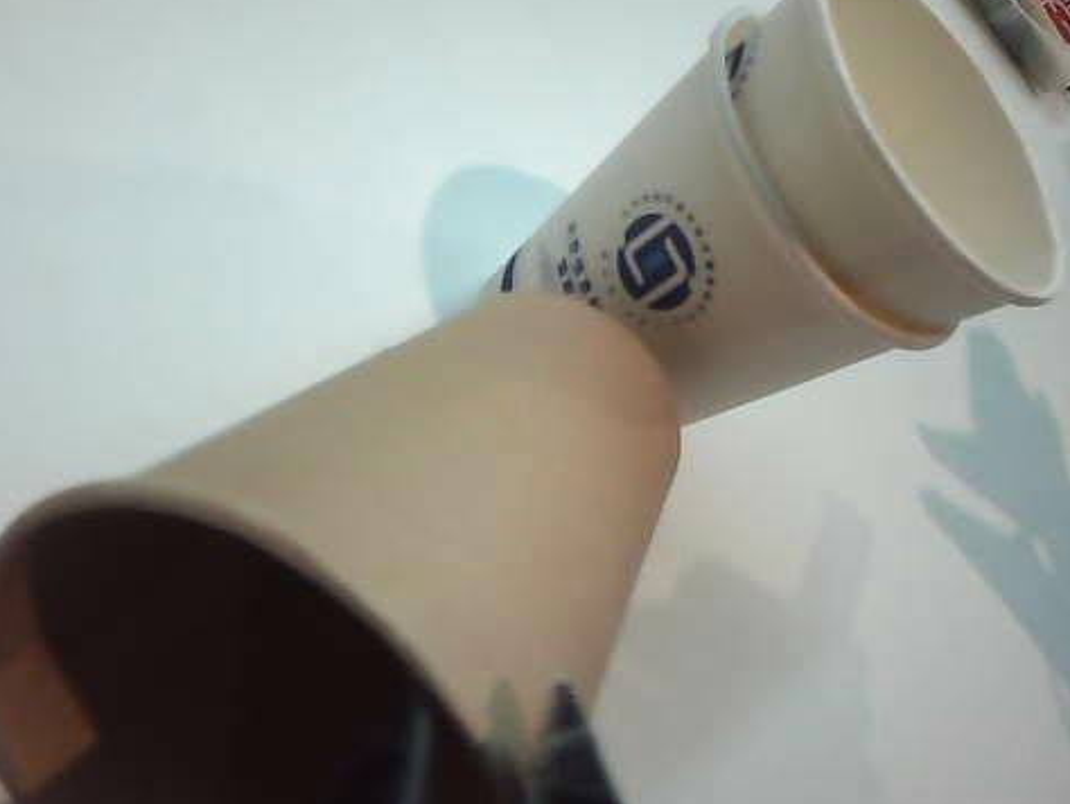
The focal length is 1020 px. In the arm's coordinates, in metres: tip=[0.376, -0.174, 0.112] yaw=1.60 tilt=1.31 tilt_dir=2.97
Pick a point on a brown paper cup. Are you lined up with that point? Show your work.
Brown paper cup: at (199, 626)
Going straight down, the gripper lands at: (466, 733)
Error right in the image ≈ -0.009 m
Error up in the image ≈ 0.032 m
Image right, in the arm's axes = (cos(yaw), sin(yaw)) = (cos(1.60), sin(1.60)) = (-0.029, 1.000)
Image up, in the arm's axes = (-sin(yaw), cos(yaw)) = (-1.000, -0.029)
Move = error right × image right + error up × image up = -0.009 × (-0.029, 1.000) + 0.032 × (-1.000, -0.029) = (-0.032, -0.010) m
Goal = tip + move = (0.376, -0.174) + (-0.032, -0.010) = (0.344, -0.184) m
Distance to move = √((-0.032)² + (-0.010)²) = 0.034 m
Lined up (within 0.02 m)? 0.034 ≥ 0.02, so no
